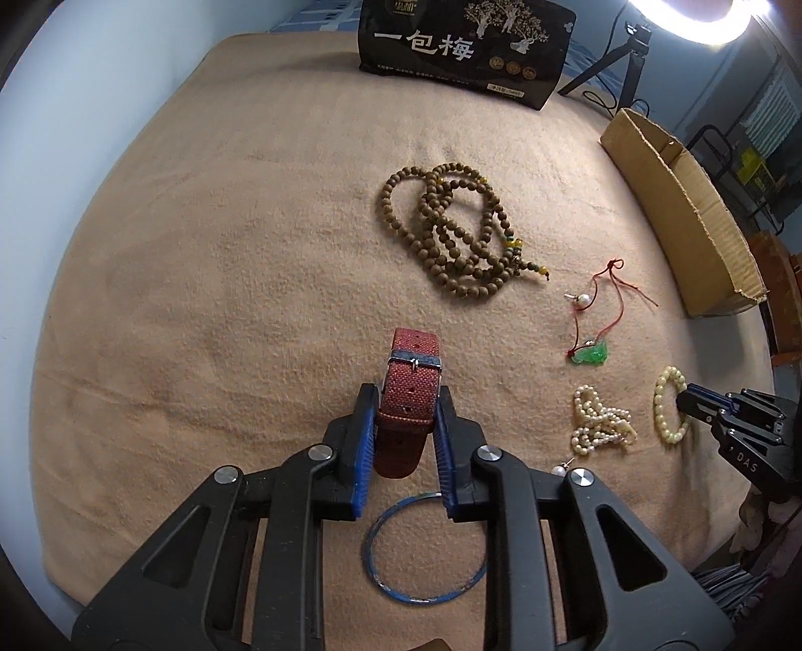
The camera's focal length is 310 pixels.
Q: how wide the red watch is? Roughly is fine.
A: Around 2 cm, I'd say.
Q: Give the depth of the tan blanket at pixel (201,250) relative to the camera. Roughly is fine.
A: It's about 17 cm away.
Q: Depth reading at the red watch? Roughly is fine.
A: Roughly 10 cm from the viewpoint.
